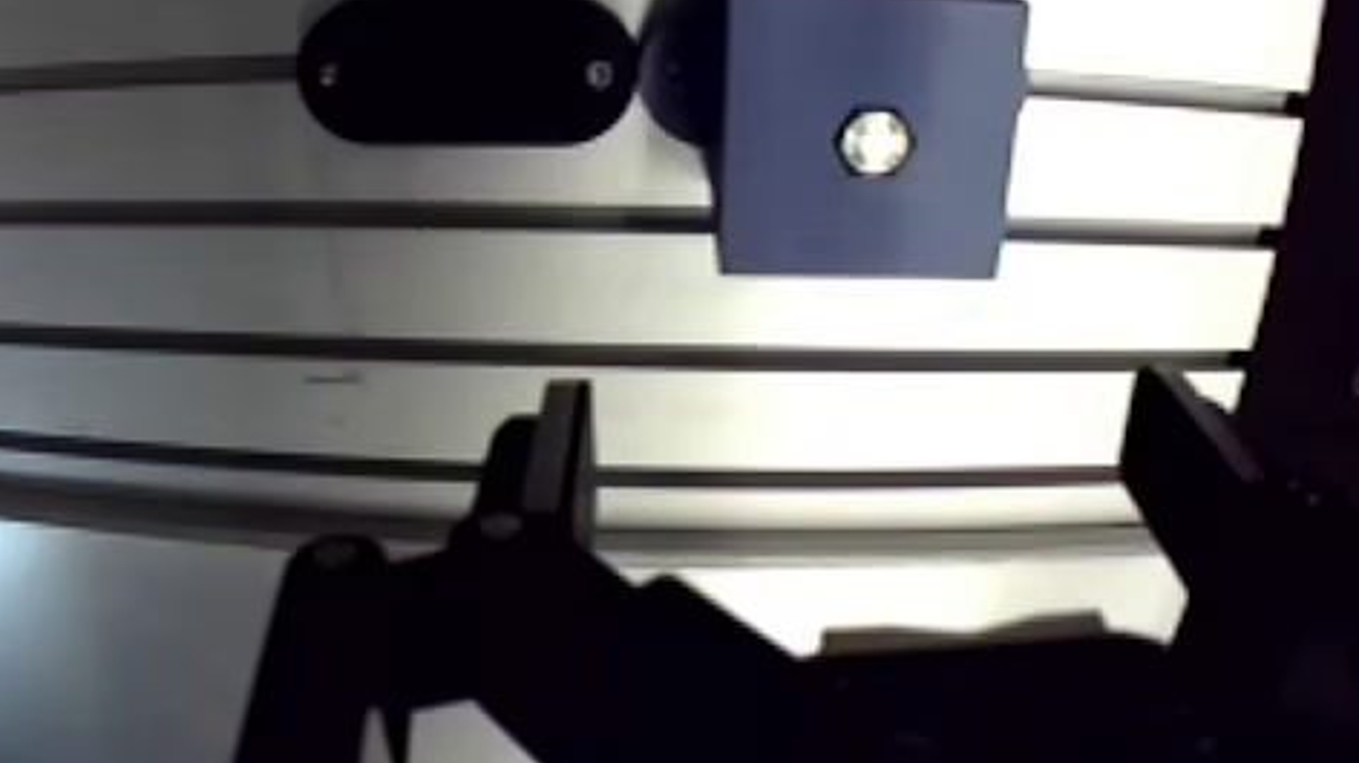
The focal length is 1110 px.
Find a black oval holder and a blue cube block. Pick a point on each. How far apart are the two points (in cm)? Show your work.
Black oval holder: pixel (467, 70), depth ≈ 31.7 cm
Blue cube block: pixel (796, 53), depth ≈ 25.9 cm
Difference in the image plane ≈ 8.9 cm
Depth difference = 31.7 − 25.9 = 5.8 cm
Total distance = √(difference in the image plane² + depth difference²) = √(8.9² + 5.8²) = 10.6 cm
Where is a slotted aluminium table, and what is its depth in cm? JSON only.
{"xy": [90, 286], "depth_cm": 36.2}
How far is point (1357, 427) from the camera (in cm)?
154.5
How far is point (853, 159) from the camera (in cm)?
26.9
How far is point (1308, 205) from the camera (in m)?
1.389
